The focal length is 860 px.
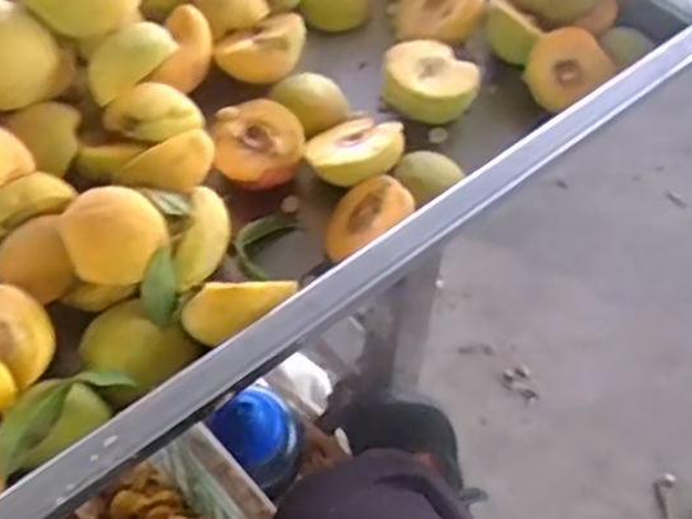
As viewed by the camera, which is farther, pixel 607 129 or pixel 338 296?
pixel 607 129

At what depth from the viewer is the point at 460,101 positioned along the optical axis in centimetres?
57.5

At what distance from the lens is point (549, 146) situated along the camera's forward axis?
524 millimetres

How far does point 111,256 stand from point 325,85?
0.202 m

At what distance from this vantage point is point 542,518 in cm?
85.1

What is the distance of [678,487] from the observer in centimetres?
88.3

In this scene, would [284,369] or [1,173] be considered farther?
[284,369]

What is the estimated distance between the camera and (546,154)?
0.530 metres

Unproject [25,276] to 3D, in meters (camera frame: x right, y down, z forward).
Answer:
(-0.176, 0.010, 0.471)

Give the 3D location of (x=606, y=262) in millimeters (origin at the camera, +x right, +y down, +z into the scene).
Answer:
(340, 4, 1118)

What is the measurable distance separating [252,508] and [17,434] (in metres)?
0.196

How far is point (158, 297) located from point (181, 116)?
5.38 inches

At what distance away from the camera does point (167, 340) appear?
462mm

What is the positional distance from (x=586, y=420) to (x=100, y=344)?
24.02 inches

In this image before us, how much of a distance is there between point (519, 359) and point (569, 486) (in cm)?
15.4

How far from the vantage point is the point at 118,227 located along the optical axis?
45.5cm

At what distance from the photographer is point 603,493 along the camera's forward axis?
34.35 inches

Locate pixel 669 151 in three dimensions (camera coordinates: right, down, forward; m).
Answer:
(0.438, -0.146, 1.159)

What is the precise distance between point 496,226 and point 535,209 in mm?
73

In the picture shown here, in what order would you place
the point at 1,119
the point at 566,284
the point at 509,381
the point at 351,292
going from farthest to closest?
the point at 566,284 → the point at 509,381 → the point at 1,119 → the point at 351,292

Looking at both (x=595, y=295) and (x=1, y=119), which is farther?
(x=595, y=295)

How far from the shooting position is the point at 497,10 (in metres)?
0.615

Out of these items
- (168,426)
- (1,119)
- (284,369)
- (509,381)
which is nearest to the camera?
(168,426)
